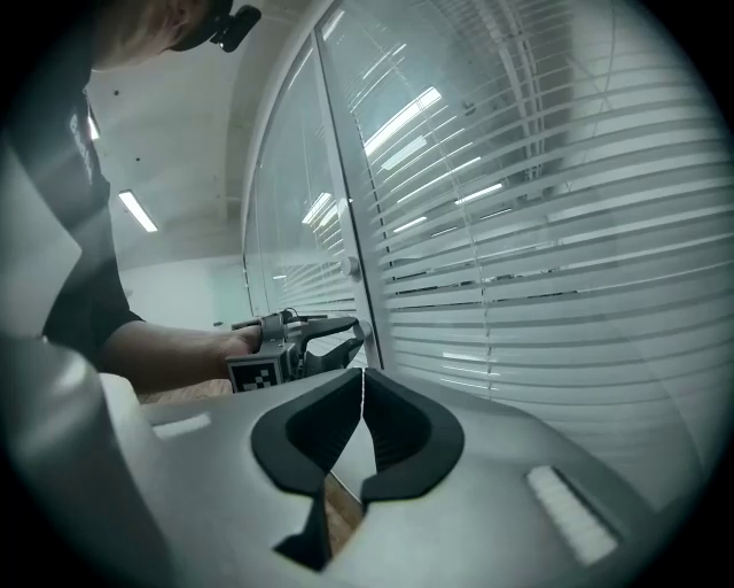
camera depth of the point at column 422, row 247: 194 millimetres
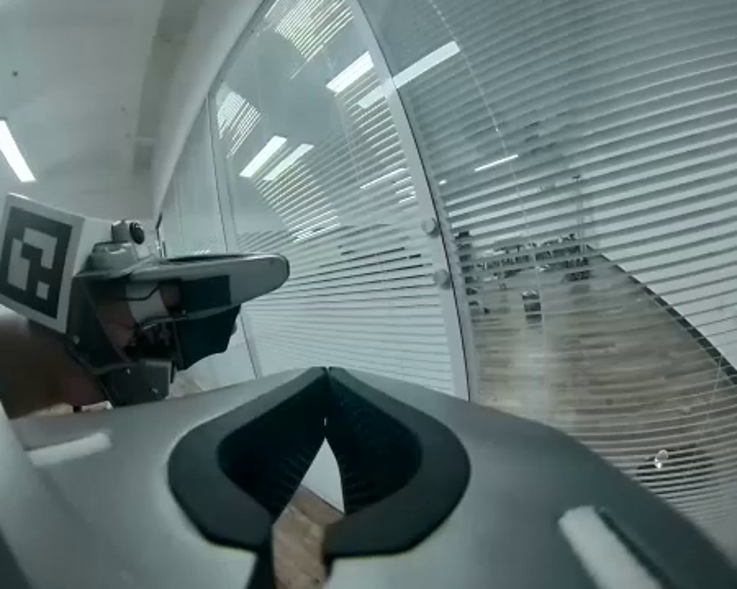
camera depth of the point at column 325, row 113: 522 millimetres
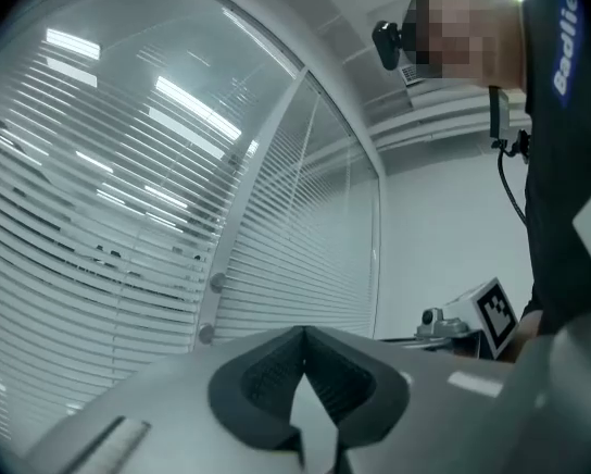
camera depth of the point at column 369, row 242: 940 millimetres
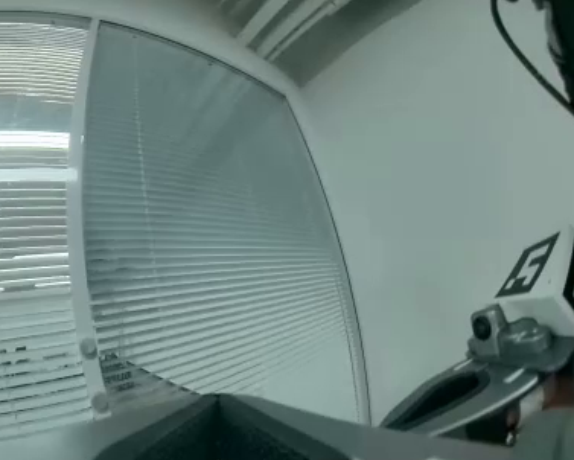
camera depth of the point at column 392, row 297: 991 millimetres
